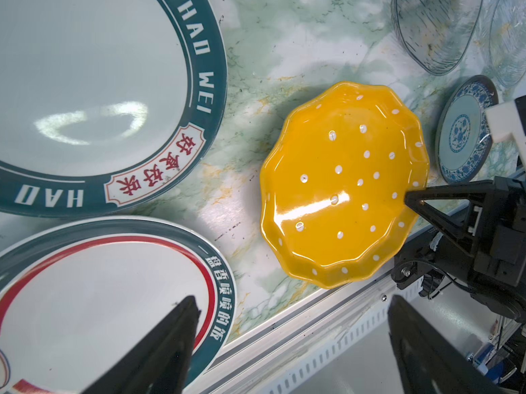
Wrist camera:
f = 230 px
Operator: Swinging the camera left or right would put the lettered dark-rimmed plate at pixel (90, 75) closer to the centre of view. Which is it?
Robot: Left
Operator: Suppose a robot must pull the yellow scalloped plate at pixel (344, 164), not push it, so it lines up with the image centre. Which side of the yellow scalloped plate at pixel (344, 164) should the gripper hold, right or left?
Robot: Left
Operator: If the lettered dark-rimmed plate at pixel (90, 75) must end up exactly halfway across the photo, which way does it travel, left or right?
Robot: Right
